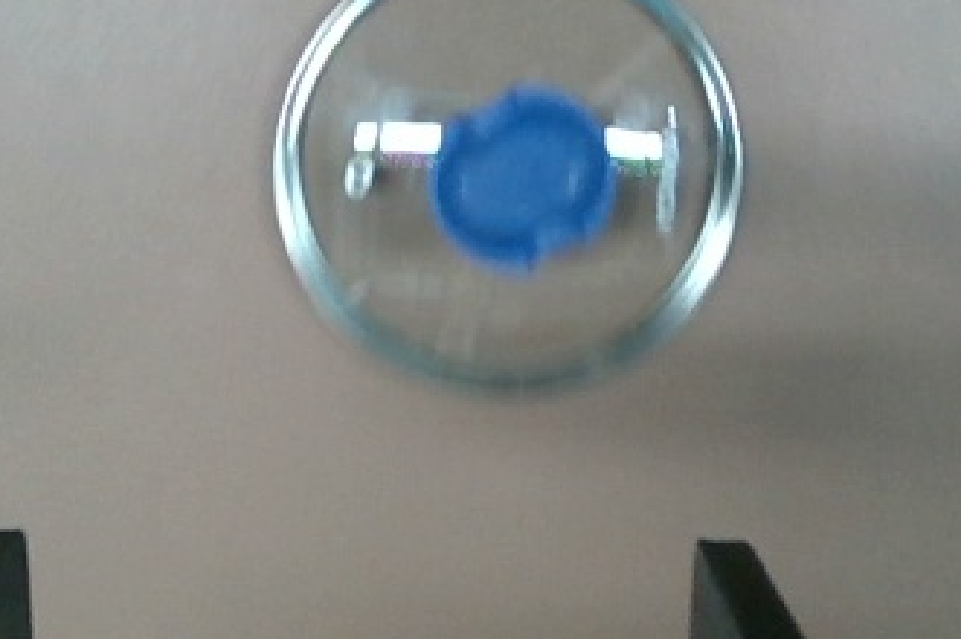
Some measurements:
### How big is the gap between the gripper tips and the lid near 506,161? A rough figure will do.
Around 22 centimeters

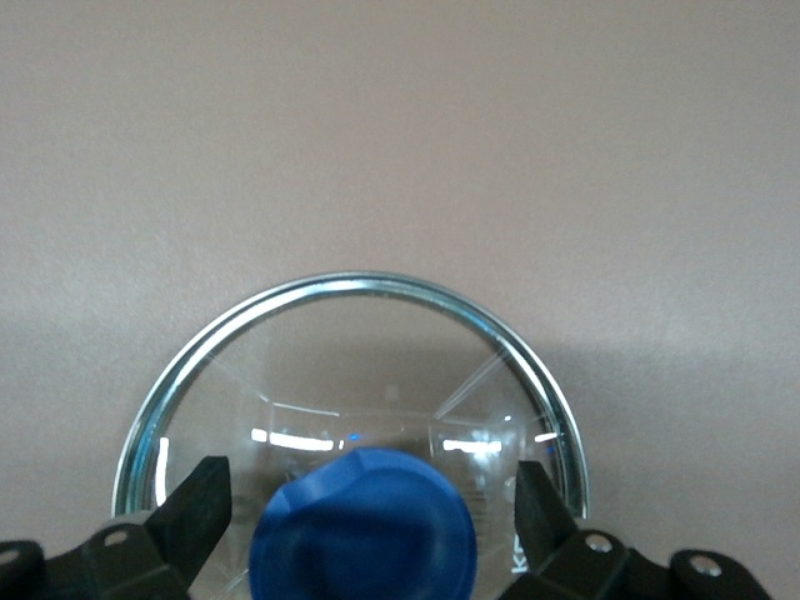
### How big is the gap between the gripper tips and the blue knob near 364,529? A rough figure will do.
Around 3 centimeters

